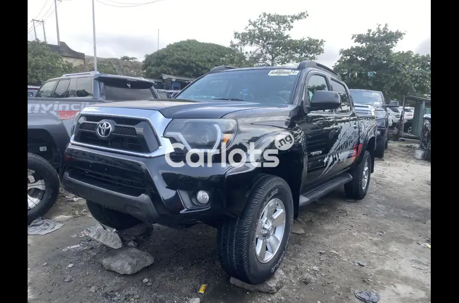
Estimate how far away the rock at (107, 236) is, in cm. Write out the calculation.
Opposite edges: (90, 231), (123, 245)
Physical span ≈ 36.3 cm
Span in the image = √((123 − 90)² + (245 − 231)²) = 36 px
Focal length ≈ 320 px
Depth = focal length × physical span / span in the image = 320 × 36.3 / 36 = 322.7 cm
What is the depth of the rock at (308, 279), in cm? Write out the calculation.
Opposite edges: (299, 279), (315, 279)
Physical span ≈ 14.1 cm
Span in the image = 315 − 299 = 16 px
Depth = focal length × physical span / span in the image = 320 × 14.1 / 16 = 282.0 cm
